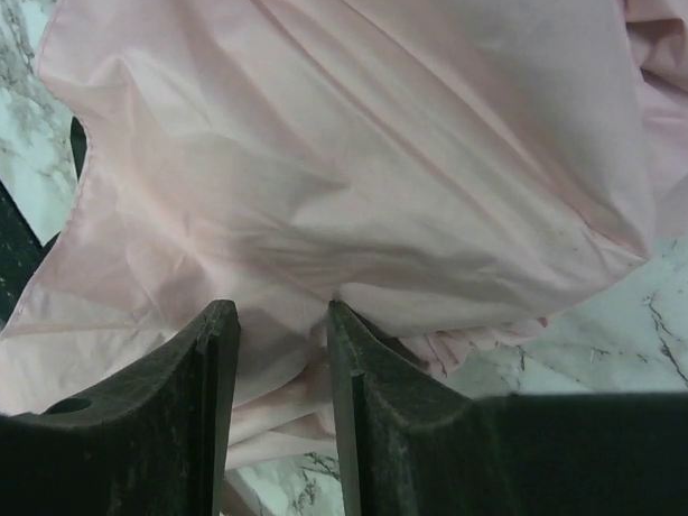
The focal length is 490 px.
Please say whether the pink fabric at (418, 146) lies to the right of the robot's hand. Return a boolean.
True
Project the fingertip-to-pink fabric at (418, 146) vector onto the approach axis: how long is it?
~0.6 cm.
